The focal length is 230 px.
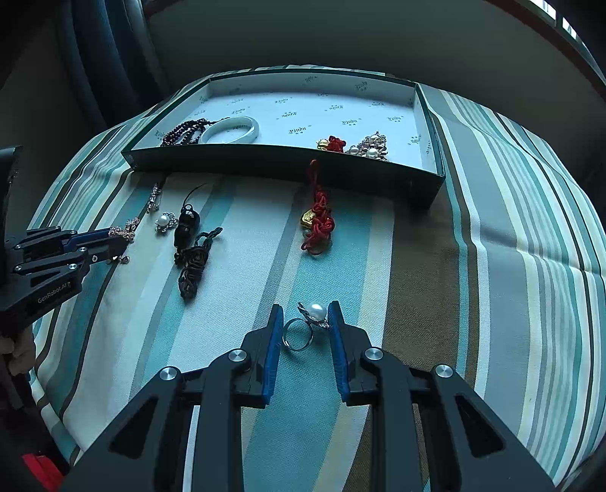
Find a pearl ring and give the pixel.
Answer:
(309, 324)

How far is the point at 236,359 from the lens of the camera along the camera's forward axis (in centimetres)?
7.5

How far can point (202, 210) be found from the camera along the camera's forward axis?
176 millimetres

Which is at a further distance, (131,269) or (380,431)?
(131,269)

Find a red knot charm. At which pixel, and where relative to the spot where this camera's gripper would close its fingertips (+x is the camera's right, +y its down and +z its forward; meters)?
(317, 221), offset (0.006, -0.057, 0.019)

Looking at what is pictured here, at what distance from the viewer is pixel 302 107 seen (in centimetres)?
25.2

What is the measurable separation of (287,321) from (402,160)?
0.17m

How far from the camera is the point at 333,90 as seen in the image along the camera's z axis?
0.889 feet

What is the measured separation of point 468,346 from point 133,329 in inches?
9.02

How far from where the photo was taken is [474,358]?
10.6 cm

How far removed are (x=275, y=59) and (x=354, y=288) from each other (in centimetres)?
79.9

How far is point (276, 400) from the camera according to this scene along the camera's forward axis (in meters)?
0.11

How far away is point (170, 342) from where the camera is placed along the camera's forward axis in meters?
0.12

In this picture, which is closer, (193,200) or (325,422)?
(325,422)

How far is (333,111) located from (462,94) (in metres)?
0.63

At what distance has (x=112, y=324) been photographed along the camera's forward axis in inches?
5.12

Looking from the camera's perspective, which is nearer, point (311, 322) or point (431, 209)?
point (311, 322)

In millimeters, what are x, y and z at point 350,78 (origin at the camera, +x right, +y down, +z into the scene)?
(62, -244, 251)

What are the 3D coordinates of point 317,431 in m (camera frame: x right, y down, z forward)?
(0.006, 0.096, 0.098)
